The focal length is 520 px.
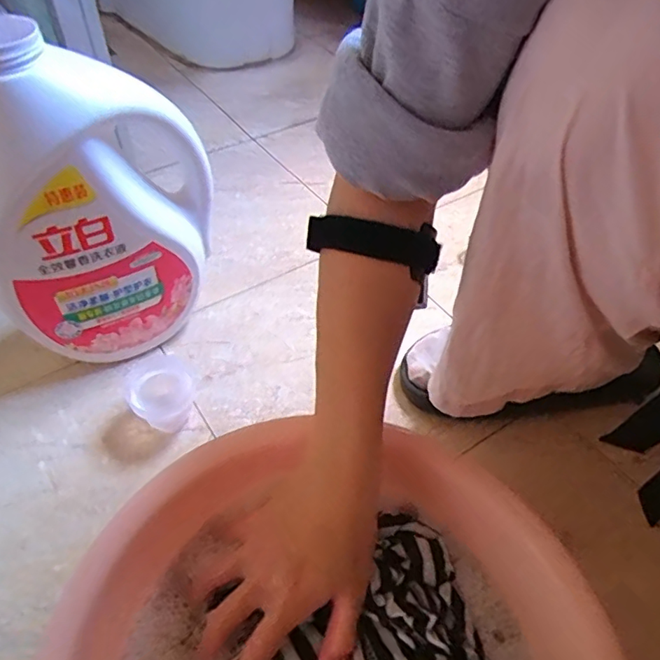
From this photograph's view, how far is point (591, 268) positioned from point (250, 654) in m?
0.297

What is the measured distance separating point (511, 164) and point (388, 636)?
0.920ft

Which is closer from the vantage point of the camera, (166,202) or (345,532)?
(345,532)

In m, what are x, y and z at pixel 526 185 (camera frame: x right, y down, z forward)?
(0.097, -0.072, 0.266)

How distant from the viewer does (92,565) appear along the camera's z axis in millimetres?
321

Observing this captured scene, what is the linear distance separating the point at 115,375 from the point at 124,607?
252 mm

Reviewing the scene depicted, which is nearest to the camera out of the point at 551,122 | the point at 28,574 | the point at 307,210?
the point at 551,122

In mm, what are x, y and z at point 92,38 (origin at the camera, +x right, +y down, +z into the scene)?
(-230, -281, 498)

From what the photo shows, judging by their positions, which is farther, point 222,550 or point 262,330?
point 262,330

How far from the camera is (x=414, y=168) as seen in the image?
27.3cm

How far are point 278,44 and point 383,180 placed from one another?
92.2 centimetres

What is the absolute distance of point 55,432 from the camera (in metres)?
0.489

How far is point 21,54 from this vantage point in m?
0.342

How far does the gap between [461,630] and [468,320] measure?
202 mm

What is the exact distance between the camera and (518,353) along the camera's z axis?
41.5 centimetres

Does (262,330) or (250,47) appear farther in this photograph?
(250,47)

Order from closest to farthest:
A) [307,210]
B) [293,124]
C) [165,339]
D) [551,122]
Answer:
[551,122]
[165,339]
[307,210]
[293,124]

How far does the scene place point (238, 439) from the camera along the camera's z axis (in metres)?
0.376

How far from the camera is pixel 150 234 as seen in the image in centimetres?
46.5

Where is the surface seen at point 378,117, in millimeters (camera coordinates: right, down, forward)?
(24, -106, 265)

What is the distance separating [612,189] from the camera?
24.2 cm

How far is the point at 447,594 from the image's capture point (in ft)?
1.145

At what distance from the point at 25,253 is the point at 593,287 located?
0.413 m
